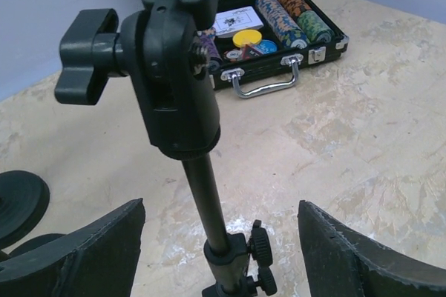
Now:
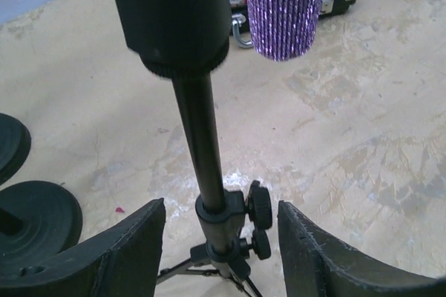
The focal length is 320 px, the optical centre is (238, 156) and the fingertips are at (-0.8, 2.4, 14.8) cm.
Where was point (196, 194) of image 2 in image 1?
[202, 240]
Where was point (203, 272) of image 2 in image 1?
out of view
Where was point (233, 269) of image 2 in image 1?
out of view
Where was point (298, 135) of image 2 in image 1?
[298, 179]
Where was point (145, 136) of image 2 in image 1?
[153, 187]
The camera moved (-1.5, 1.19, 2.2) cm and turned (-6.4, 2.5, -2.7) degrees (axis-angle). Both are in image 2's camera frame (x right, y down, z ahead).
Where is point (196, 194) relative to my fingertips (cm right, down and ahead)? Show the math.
In image 1: (202, 240)
Lens distortion: small, but the parallax is too slight for a reliable depth
Estimated depth ≈ 33.4 cm
Right of the camera = (x − centre x) × depth ÷ focal length = (196 − 238) × 33.4 ÷ 320 = -4.4 cm
Down from the camera = (y − centre y) × depth ÷ focal length = (194 − 156) × 33.4 ÷ 320 = 4.0 cm
From the fingertips = (right, down, depth) − fingertips = (-4.4, 4.0, 33.4) − (-0.8, 2.4, 14.8) = (-3.6, 1.6, 18.6) cm
Between the fingers? no
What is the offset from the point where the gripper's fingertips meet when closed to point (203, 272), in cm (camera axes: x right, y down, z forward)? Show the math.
In image 1: out of view, so can't triangulate
Estimated depth ≈ 28.6 cm
Right of the camera = (x − centre x) × depth ÷ focal length = (203 − 238) × 28.6 ÷ 320 = -3.1 cm
Down from the camera = (y − centre y) × depth ÷ focal length = (272 − 156) × 28.6 ÷ 320 = 10.4 cm
From the fingertips = (right, down, depth) − fingertips = (-3.1, 10.4, 28.6) − (-0.8, 2.4, 14.8) = (-2.3, 8.0, 13.8) cm
Between the fingers? no
